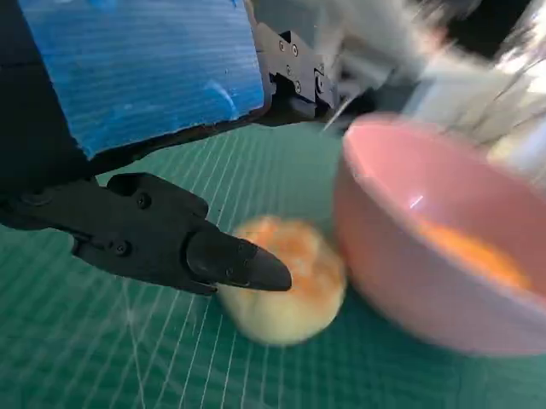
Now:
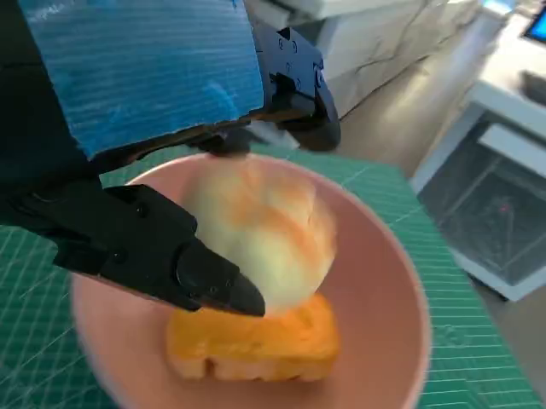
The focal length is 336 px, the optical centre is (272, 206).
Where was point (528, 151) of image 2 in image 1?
out of view
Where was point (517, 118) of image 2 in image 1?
out of view
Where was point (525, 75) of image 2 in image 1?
out of view
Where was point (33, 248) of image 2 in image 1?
[230, 180]
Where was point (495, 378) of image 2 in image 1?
out of view
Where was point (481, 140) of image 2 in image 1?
out of view
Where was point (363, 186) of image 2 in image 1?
hidden
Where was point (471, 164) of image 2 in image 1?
out of view
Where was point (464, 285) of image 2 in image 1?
out of view
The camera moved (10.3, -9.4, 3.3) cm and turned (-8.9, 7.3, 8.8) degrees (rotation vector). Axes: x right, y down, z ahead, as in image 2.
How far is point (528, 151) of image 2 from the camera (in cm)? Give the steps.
Match in image 1: out of view, so can't triangulate
Depth ≈ 88.0 cm
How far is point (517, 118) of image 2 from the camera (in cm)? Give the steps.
Match in image 1: out of view, so can't triangulate
Depth ≈ 86.1 cm
